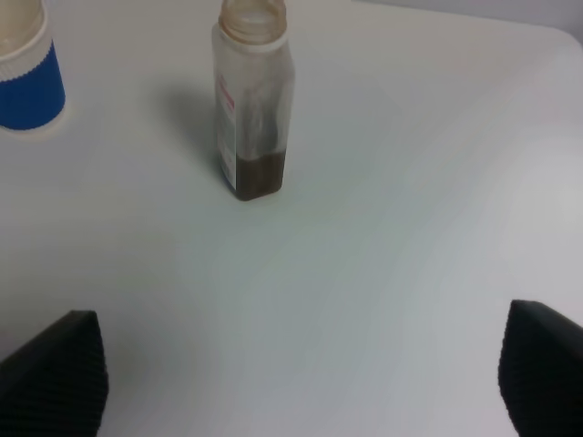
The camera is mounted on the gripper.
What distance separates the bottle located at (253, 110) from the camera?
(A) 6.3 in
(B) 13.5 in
(B) 13.5 in
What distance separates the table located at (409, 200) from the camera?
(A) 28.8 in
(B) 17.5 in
(B) 17.5 in
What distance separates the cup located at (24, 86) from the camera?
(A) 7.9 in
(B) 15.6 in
(B) 15.6 in
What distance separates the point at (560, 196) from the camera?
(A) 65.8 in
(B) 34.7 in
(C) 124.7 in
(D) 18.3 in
(D) 18.3 in
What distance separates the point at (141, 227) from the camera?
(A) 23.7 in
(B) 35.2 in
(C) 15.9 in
(C) 15.9 in
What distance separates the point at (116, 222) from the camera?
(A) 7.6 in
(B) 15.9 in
(B) 15.9 in
